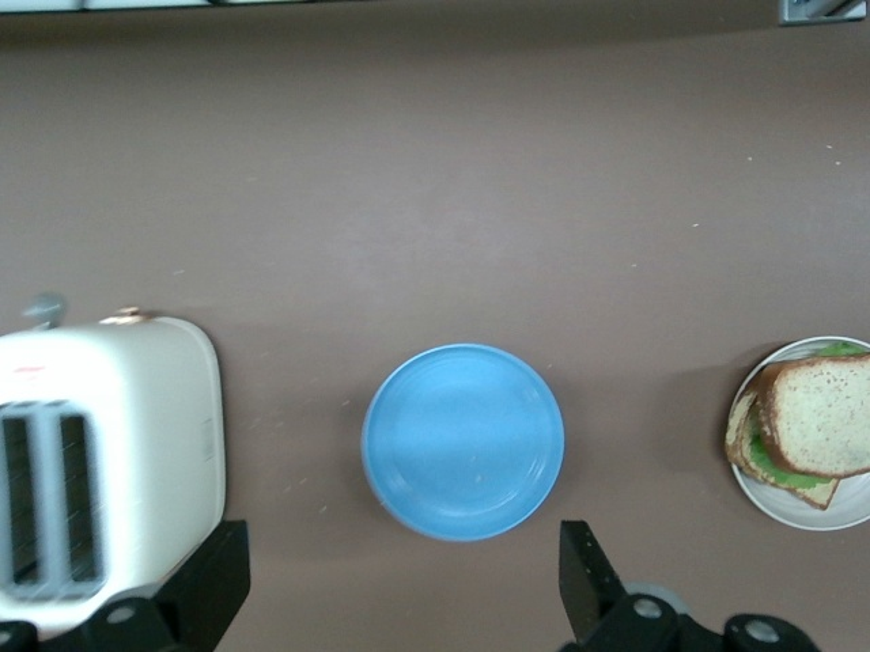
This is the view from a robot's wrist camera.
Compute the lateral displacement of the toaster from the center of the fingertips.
left: 0.228 metres
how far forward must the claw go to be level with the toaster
0.212 metres
